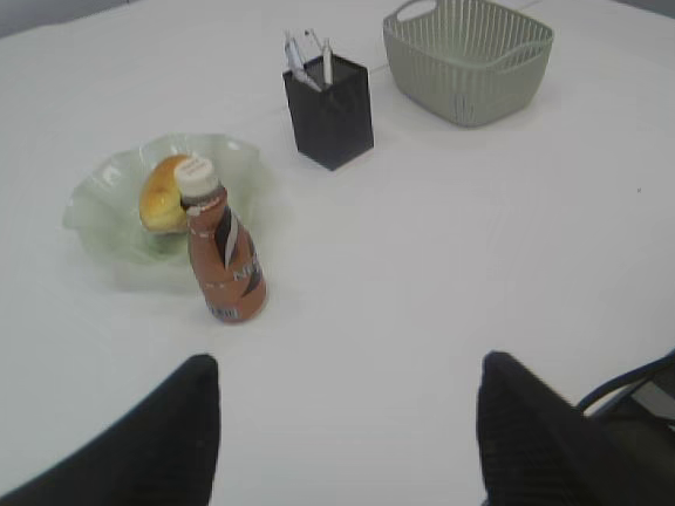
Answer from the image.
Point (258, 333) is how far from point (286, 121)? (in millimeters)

363 mm

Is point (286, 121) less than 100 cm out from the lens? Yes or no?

yes

